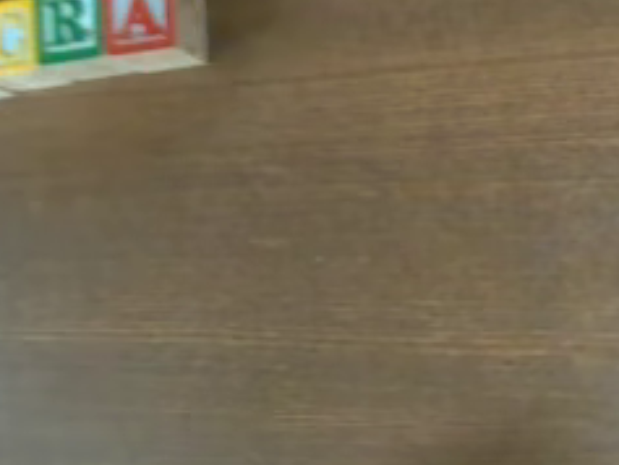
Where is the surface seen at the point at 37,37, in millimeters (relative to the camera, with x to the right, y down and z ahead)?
(-108, -77, 333)

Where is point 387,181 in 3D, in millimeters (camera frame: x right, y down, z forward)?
(30, -19, 323)

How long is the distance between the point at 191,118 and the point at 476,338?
0.143 m

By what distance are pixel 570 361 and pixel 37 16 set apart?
0.242 meters

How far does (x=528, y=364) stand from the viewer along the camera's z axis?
30.8 centimetres

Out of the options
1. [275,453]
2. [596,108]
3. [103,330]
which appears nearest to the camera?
[596,108]

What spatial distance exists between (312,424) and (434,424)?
4.7 centimetres

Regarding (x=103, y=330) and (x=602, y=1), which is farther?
(x=103, y=330)

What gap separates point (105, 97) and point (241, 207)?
7.8cm

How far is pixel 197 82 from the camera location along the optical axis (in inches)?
13.62

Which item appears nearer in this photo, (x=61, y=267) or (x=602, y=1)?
(x=602, y=1)

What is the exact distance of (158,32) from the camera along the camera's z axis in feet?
1.048

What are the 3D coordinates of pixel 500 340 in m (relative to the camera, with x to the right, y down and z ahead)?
(0.070, 0.039, 0.311)

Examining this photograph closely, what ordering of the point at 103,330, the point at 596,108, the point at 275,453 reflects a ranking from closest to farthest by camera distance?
1. the point at 596,108
2. the point at 275,453
3. the point at 103,330

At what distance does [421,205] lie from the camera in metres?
0.320

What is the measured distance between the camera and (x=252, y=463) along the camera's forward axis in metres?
0.337

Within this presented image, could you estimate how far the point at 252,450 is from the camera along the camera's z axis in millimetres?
337

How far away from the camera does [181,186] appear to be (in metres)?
0.347

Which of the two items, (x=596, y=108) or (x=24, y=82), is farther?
(x=24, y=82)

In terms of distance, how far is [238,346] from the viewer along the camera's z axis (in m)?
0.339

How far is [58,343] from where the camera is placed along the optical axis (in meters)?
0.362

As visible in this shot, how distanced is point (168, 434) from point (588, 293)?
0.571 feet

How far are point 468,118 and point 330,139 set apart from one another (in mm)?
54
